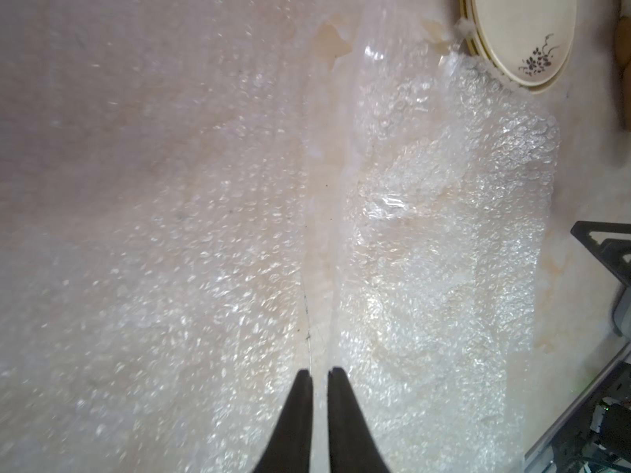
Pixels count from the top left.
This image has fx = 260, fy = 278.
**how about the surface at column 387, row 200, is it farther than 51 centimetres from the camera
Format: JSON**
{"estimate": false}

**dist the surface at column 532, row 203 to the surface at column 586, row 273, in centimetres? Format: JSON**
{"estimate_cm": 15.4}

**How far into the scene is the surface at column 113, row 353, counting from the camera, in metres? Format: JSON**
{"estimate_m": 0.174}

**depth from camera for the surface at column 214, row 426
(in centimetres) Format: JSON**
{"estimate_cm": 20.1}

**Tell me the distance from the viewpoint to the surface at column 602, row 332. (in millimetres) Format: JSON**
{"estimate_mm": 389}

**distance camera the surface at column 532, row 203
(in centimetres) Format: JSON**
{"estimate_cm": 31.2}

